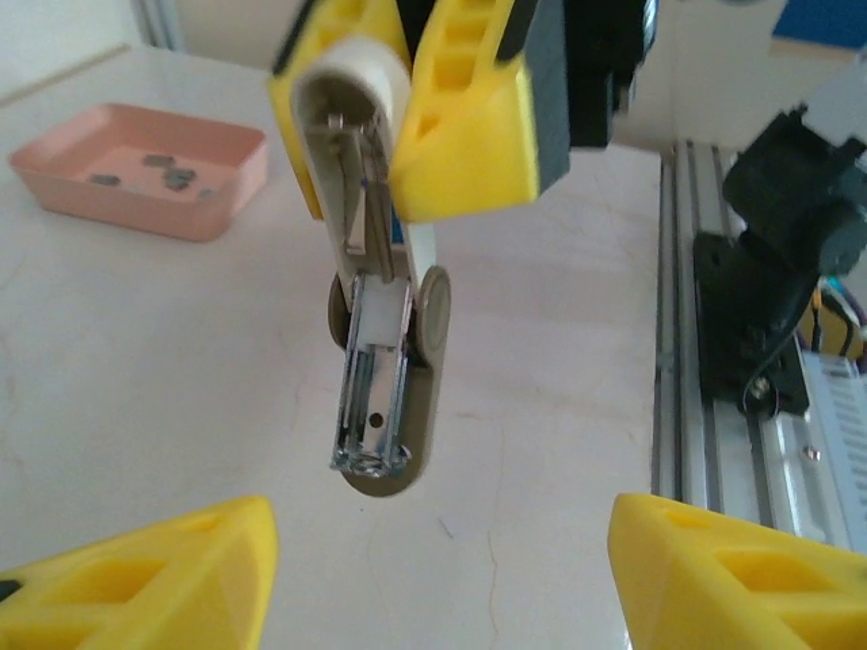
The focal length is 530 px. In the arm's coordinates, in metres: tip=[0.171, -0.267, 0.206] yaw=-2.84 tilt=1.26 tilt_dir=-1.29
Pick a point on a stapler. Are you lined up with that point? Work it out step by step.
Stapler: pixel (384, 393)
Spot straight below the gripper: below the image
Error right in the image ~ -0.014 m
Error up in the image ~ 0.045 m
Image right, in the arm's axes = (cos(yaw), sin(yaw)) = (cos(-2.84), sin(-2.84)) = (-0.955, -0.297)
Image up, in the arm's axes = (-sin(yaw), cos(yaw)) = (0.297, -0.955)
Move = error right * image right + error up * image up = -0.014 * (-0.955, -0.297) + 0.045 * (0.297, -0.955) = (0.027, -0.039) m
Target = tip + move = (0.171, -0.267) + (0.027, -0.039) = (0.198, -0.306) m
Length of the move = sqrt(0.027**2 + (-0.039)**2) = 0.047 m
Lined up (within 0.02 m)? 0.047 >= 0.02, so no
